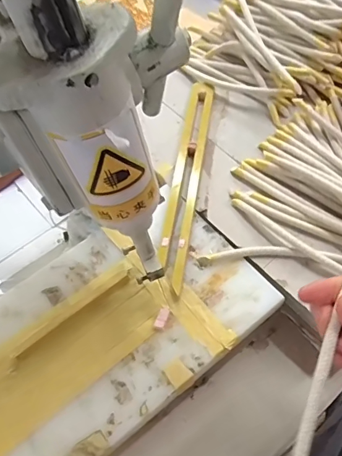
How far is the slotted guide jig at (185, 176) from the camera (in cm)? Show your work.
Edge pixels: (204, 84), (170, 289)
Physical size ≈ 25.1 cm
Size in the image = √((204 − 170)² + (289 − 84)²) = 208 px
Focal length ≈ 430 px
Depth = focal length × physical size / size in the image = 430 × 25.1 / 208 = 51.9 cm
